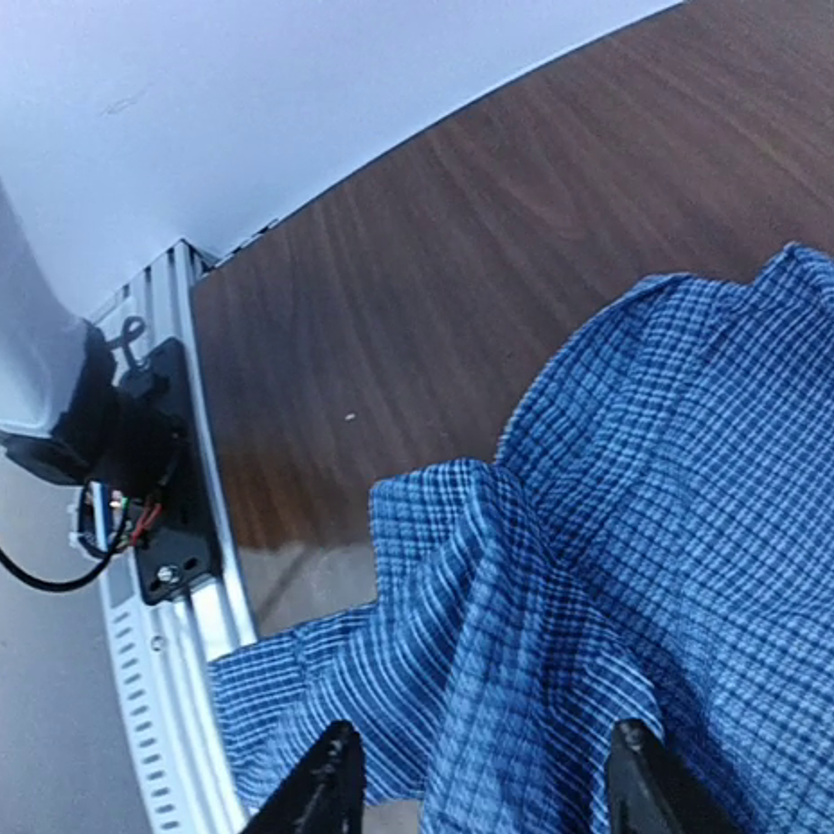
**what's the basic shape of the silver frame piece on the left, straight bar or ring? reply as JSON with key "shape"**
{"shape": "straight bar"}

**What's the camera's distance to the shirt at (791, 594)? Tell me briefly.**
Maybe 20.4 cm.

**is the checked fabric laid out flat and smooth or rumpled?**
It's rumpled, with several folds and creases.

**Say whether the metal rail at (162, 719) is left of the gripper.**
yes

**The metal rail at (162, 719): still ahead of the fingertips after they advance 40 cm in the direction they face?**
no

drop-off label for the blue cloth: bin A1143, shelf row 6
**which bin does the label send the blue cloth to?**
Bin A1143

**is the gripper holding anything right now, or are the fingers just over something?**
It doesn't look like it's gripping anything; the open fingers are just over the cloth.

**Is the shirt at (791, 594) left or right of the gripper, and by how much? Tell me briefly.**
About 11.7 cm to the right, I think.

